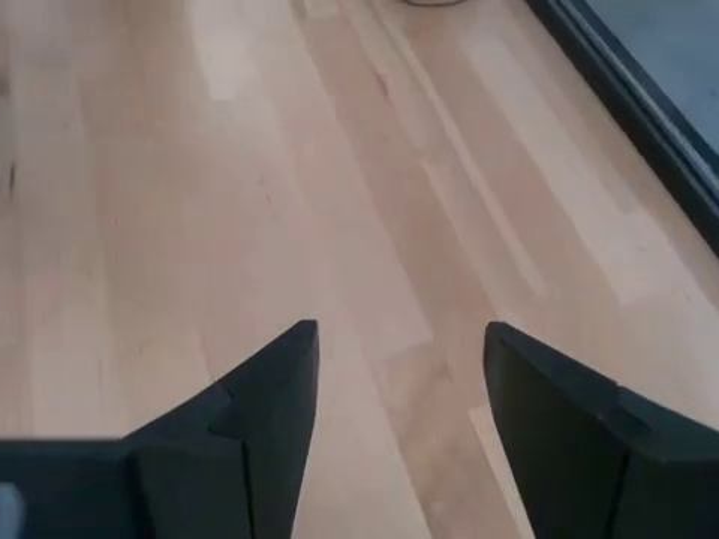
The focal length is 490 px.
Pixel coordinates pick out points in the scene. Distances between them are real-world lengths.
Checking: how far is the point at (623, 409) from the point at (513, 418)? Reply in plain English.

I'd say 2.5 centimeters.

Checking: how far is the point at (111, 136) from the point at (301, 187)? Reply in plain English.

I'd say 14.7 centimeters.

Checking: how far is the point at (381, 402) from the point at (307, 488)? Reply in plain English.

I'd say 6.4 centimeters.

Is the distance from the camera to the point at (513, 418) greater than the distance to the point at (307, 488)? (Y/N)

N.

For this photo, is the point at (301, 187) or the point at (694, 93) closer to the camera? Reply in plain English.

The point at (301, 187) sits closer.

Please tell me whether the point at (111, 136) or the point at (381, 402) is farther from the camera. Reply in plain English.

It's the point at (111, 136).

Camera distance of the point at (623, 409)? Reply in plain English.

6.7 centimeters, roughly.

